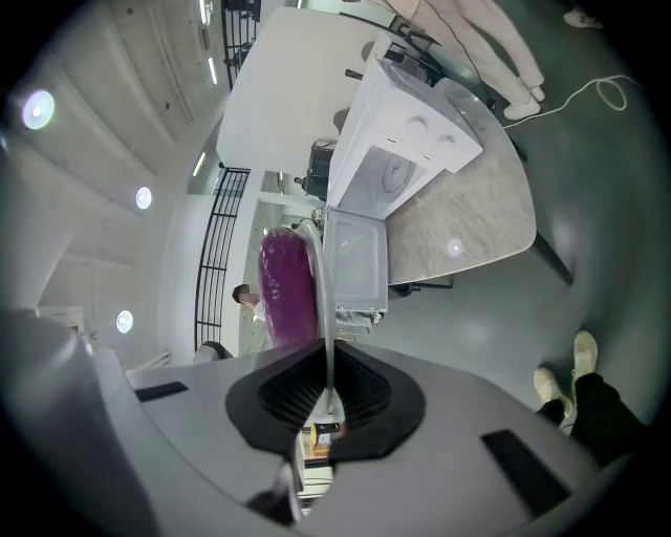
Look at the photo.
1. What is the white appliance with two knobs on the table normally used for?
Heating food
2. Where along the depth axis is the eggplant near (284, 290), counting from the camera? Answer in a sentence.
The distance between the camera and the eggplant near (284, 290) comes out to 11 cm.
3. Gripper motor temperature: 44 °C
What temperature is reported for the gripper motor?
The gripper motor temperature is reported as 44 °C.
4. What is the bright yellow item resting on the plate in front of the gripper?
The item on the plate is purple, not yellow.
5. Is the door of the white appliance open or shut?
Open
